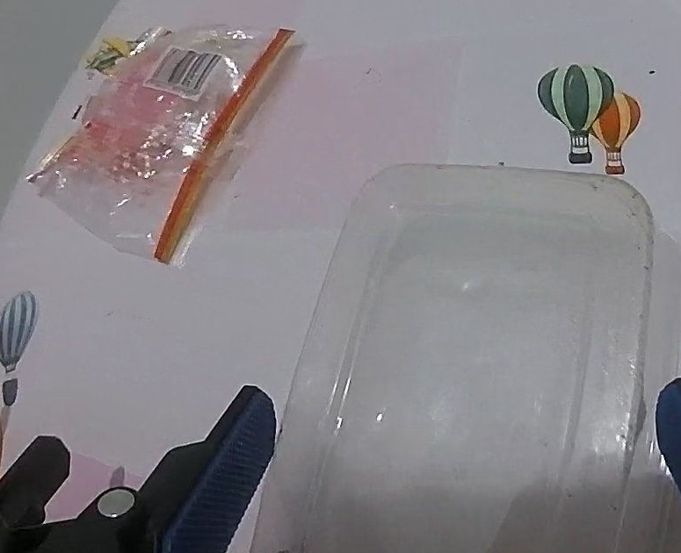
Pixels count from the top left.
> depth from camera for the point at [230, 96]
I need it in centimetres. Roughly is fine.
Looks like 24 centimetres.
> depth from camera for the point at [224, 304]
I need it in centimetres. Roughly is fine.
Looks like 21 centimetres.
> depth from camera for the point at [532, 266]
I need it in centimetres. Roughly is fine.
Looks like 16 centimetres.
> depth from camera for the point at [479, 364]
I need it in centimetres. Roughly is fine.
Looks like 16 centimetres.
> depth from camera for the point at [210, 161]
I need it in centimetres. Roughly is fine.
Looks like 24 centimetres.
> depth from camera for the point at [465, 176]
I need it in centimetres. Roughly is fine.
Looks like 19 centimetres.
